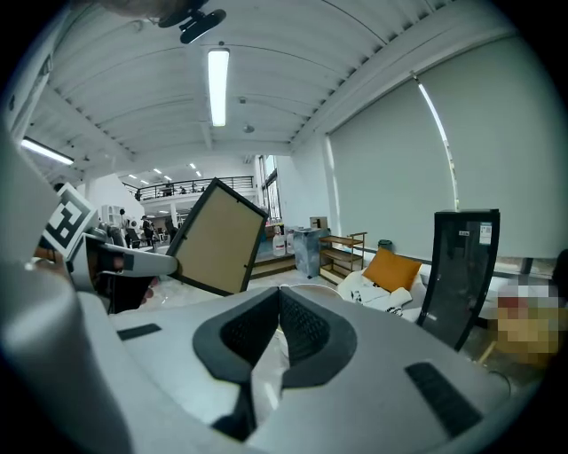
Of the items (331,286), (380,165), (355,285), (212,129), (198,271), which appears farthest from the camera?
(212,129)

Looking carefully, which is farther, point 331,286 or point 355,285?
point 331,286

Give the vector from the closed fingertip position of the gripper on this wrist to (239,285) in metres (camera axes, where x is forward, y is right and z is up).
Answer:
(0.123, -0.075, -0.060)

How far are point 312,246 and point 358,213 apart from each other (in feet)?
2.94

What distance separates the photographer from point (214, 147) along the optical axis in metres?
2.41

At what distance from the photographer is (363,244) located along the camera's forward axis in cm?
159.9

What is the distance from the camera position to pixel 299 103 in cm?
169.3

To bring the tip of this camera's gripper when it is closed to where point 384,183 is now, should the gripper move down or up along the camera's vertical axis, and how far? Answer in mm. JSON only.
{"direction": "up", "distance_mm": 567}

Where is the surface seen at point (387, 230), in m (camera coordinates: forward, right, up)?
(1.495, 1.356, -0.087)

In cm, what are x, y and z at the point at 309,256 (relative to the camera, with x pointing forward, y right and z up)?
(209.6, 41.6, -51.9)

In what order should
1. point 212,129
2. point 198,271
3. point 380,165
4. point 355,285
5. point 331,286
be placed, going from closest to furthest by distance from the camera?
point 198,271, point 355,285, point 380,165, point 331,286, point 212,129

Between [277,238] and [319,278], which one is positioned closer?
[319,278]

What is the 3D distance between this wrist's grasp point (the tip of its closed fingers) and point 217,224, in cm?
18.3

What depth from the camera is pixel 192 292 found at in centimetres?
184.8

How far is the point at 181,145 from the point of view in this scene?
2164mm

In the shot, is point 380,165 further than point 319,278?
No

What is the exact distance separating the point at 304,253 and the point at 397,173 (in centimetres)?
172.4

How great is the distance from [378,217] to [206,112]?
2831 mm

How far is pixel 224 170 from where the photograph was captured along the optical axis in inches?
225.26

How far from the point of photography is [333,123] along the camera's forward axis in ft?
6.07

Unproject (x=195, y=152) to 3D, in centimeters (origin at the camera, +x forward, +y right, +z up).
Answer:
(230.5, -182.1, 150.7)

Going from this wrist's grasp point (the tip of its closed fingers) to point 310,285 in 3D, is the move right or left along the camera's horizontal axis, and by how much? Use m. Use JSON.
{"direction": "right", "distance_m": 0.254}

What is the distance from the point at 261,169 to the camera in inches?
229.55

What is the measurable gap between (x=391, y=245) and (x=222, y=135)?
3.40 metres

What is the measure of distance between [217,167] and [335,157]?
17.866ft

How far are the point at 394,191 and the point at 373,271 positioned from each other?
3.268 ft

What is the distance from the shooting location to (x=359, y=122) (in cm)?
151.2
